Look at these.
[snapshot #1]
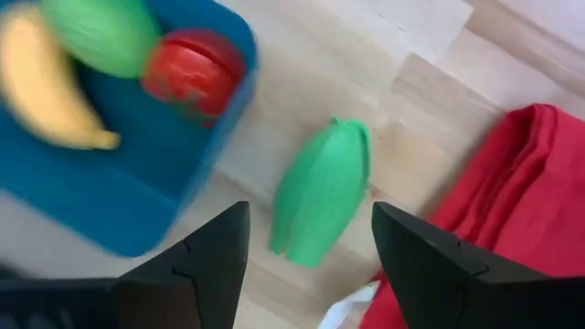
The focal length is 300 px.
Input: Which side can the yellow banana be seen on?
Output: left
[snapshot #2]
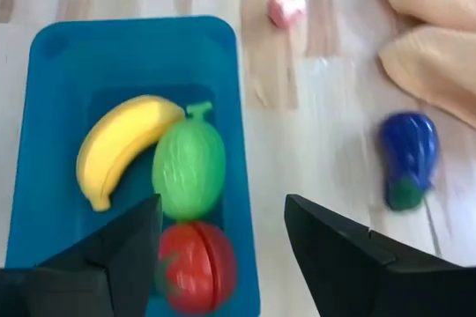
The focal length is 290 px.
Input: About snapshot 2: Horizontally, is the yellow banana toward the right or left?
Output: left
